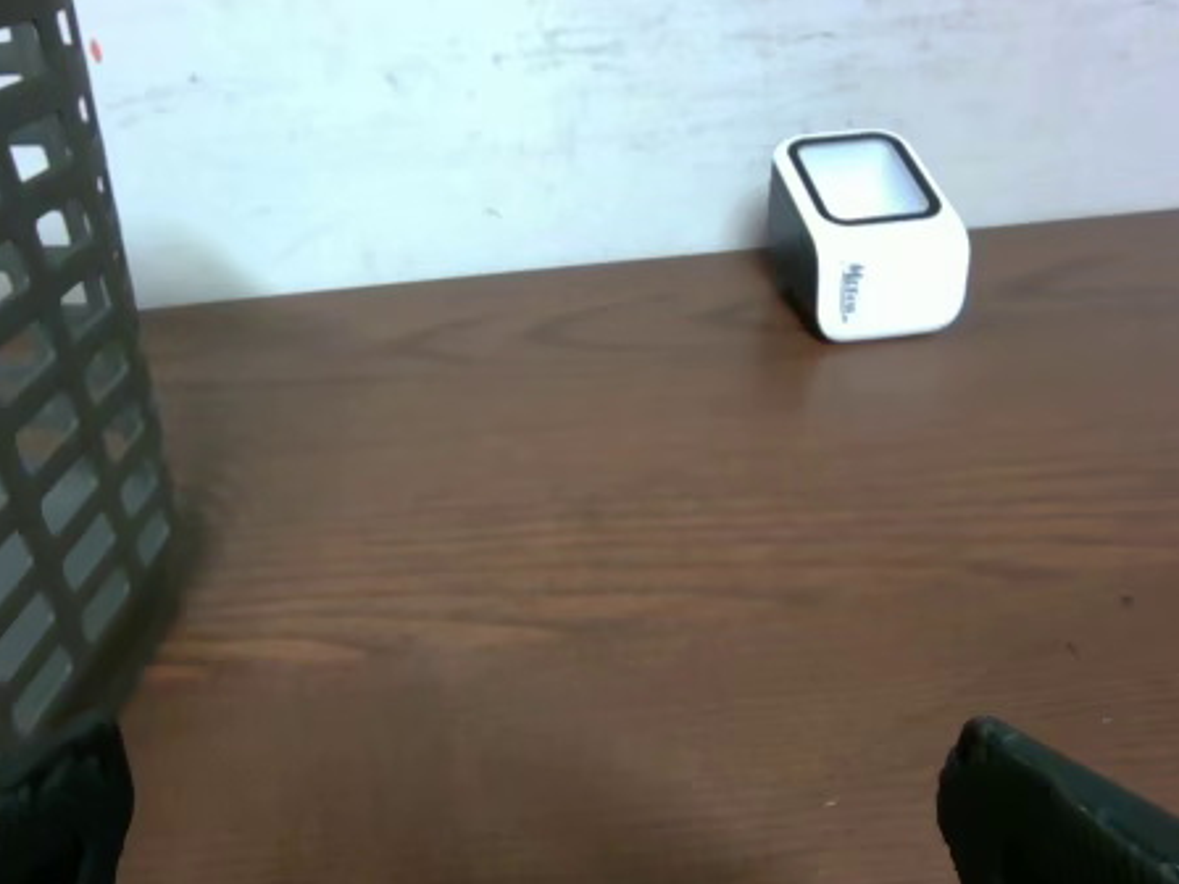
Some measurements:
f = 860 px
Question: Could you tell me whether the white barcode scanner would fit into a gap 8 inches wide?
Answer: Yes

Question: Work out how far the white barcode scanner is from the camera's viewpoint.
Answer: 17.9 inches

